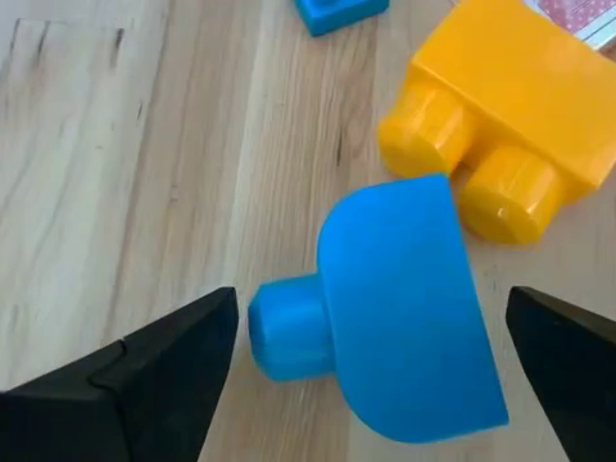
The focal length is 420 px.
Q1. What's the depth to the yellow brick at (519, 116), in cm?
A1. The yellow brick at (519, 116) sits about 10.9 cm away.

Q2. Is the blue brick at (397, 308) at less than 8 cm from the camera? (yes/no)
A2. No.

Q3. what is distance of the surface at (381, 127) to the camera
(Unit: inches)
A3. The camera is 4.8 in from the surface at (381, 127).

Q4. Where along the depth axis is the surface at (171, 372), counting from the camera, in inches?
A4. 2.9 in, roughly.

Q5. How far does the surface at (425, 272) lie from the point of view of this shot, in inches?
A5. Somewhere near 3.9 in.

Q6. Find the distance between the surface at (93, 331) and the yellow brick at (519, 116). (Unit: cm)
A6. I'd say 14.0 cm.

